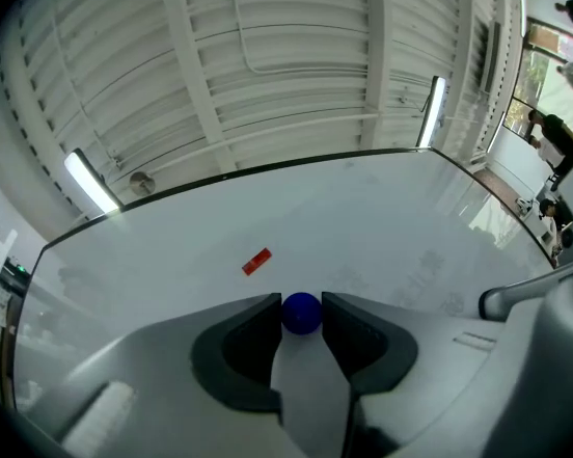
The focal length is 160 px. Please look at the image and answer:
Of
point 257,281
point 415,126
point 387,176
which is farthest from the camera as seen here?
point 415,126

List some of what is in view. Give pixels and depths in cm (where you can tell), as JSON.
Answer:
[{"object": "red magnet", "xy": [256, 262], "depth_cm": 13.9}, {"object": "blue magnet", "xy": [302, 312]}]

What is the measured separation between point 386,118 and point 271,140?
4.321 ft

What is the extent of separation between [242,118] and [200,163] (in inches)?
21.17

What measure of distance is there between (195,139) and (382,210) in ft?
4.79

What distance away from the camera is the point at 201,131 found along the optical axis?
105.7cm

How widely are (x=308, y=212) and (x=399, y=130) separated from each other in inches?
86.65

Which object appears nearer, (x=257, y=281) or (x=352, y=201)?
(x=257, y=281)

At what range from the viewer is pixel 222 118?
1.03m

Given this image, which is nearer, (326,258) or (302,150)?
(326,258)

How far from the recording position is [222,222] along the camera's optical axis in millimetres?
169

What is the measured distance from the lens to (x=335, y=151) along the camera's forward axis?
5.032ft

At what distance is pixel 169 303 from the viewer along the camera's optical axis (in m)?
0.12

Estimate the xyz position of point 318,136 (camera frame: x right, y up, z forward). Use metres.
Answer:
(0.302, 0.908, 1.362)

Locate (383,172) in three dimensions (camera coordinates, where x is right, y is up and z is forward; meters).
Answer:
(0.134, 0.076, 0.184)

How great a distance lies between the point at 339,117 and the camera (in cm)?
102.7

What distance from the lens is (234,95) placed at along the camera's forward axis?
3.021ft

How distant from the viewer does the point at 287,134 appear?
1.28m
